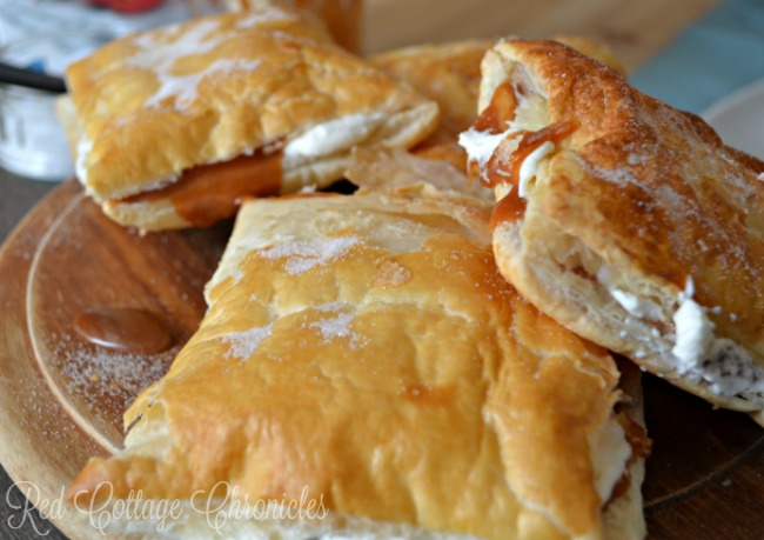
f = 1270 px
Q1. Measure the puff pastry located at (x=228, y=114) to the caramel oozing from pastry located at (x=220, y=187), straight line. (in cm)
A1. About 2.0 centimeters.

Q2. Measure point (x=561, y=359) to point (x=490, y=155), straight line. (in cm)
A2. About 5.9 centimeters.

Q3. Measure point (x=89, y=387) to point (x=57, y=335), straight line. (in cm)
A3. About 2.4 centimeters.

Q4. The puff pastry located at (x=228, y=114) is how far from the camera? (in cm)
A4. About 34.1 centimeters.

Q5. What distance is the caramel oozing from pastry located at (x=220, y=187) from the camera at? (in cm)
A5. About 34.5 centimeters.

